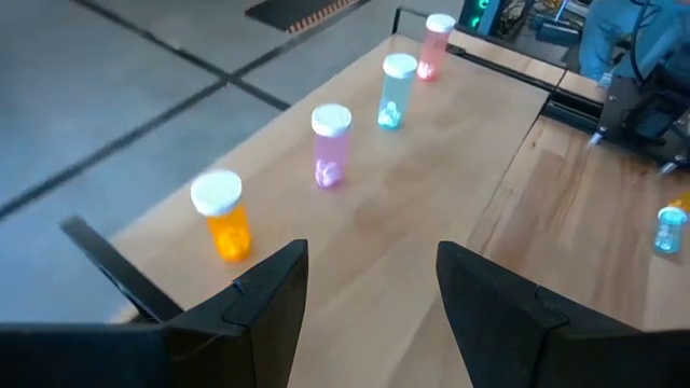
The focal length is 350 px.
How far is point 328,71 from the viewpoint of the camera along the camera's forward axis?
2165mm

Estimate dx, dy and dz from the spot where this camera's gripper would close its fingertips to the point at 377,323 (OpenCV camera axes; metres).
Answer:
(0.008, 0.057, 0.099)

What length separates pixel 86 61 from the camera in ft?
6.733

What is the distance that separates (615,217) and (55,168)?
196.4 cm

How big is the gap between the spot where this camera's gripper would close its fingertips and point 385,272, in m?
0.125

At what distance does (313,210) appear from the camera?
10.12 inches

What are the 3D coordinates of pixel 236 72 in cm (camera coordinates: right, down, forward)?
(-66.4, -74.7, 208.9)

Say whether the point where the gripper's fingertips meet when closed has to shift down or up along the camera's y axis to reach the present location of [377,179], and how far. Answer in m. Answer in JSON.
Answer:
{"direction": "up", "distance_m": 0.033}

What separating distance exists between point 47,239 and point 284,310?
1.667 meters

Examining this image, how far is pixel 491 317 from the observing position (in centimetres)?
7.5

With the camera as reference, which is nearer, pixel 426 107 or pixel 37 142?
pixel 426 107

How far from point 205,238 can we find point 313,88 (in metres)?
1.915

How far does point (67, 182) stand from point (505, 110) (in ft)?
5.796

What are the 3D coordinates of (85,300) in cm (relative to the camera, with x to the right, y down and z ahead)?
(-88.3, 34.8, 116.6)

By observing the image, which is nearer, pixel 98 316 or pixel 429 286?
pixel 429 286

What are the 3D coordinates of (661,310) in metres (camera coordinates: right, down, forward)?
(0.351, 0.127, 0.386)

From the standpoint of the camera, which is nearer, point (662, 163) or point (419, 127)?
point (419, 127)

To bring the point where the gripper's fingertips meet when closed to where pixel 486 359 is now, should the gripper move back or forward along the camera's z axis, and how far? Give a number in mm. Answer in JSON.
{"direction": "back", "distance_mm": 32}

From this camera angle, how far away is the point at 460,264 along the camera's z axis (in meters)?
0.089

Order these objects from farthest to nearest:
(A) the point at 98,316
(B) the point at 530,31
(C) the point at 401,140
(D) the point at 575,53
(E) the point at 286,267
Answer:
(B) the point at 530,31
(D) the point at 575,53
(A) the point at 98,316
(C) the point at 401,140
(E) the point at 286,267

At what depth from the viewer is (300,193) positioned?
26.6cm

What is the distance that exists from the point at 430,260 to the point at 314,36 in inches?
99.22

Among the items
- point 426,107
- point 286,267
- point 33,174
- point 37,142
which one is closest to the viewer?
point 286,267

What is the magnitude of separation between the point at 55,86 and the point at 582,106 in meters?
2.421

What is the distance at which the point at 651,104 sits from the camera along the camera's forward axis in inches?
20.38

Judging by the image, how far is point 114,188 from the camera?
4.856 feet

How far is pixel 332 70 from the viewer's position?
217.7cm
